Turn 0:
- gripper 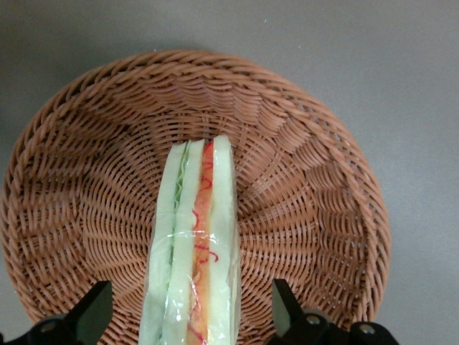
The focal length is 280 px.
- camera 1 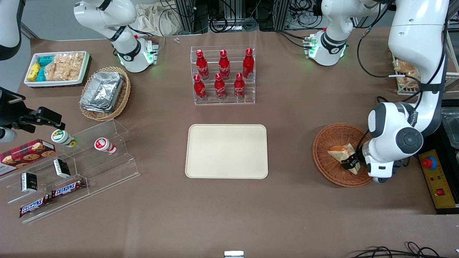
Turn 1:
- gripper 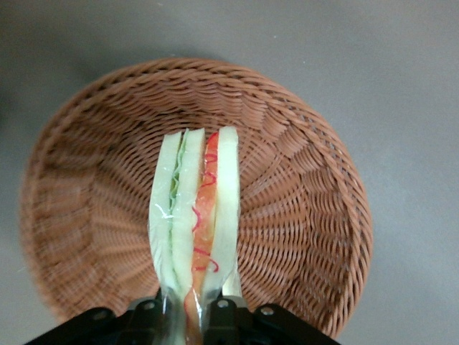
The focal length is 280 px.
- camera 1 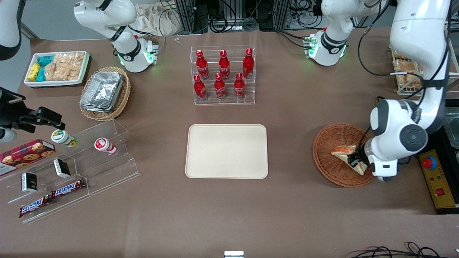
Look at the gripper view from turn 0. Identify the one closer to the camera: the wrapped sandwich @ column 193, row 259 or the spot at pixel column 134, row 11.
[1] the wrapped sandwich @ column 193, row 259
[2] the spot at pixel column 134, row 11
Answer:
[1]
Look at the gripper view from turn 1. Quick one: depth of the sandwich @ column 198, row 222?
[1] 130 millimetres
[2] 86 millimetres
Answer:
[1]
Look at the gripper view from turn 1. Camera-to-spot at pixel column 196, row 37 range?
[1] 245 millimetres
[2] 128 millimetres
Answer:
[1]
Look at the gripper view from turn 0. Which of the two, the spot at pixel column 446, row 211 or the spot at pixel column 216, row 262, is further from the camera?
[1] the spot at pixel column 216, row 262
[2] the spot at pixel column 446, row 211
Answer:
[2]
